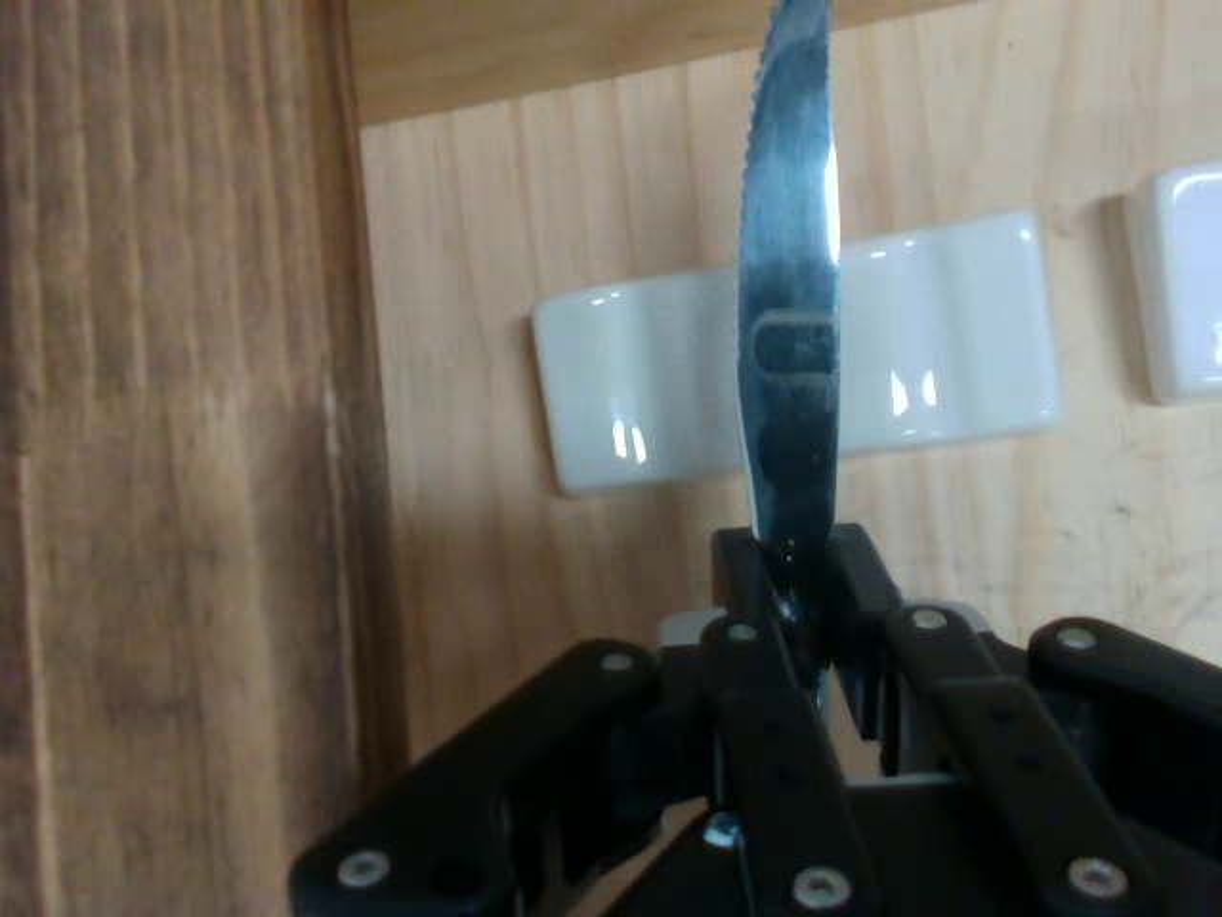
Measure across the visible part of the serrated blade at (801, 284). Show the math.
Actual size ~ 1.4 cm
Edges: (739, 284), (837, 284)
Size in pixels = 837 - 739 = 98 px
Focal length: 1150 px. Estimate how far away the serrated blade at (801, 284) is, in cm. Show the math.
Depth = focal length * actual size / size in pixels = 1150 * 1.4 / 98 = 16.4 cm
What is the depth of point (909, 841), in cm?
10.7
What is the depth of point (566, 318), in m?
0.24
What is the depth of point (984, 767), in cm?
10.8
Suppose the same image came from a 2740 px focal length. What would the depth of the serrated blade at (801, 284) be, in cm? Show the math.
Depth = focal length * actual size / size in pixels = 2740 * 1.4 / 98 = 39.1 cm
